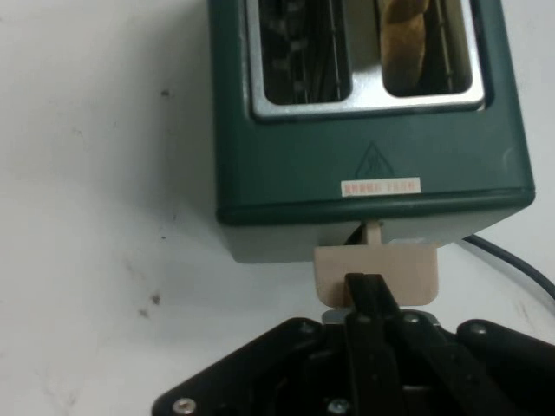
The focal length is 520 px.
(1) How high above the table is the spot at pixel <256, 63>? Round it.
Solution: It's 16 cm up.
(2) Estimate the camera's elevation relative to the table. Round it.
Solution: The camera is at 36 cm.
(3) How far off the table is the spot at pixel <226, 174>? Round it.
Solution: Its height is 16 cm.
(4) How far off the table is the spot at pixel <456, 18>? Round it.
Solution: It's 16 cm up.
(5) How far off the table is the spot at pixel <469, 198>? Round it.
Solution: Its height is 16 cm.
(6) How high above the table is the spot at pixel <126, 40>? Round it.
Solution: Its height is 0 cm.
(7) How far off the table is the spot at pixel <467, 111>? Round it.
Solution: It's 16 cm up.
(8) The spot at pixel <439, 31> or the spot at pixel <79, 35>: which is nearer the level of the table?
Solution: It's the spot at pixel <79, 35>.
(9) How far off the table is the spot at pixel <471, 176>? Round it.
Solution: Its height is 16 cm.
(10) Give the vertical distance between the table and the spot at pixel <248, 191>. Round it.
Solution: It's 16 cm up.
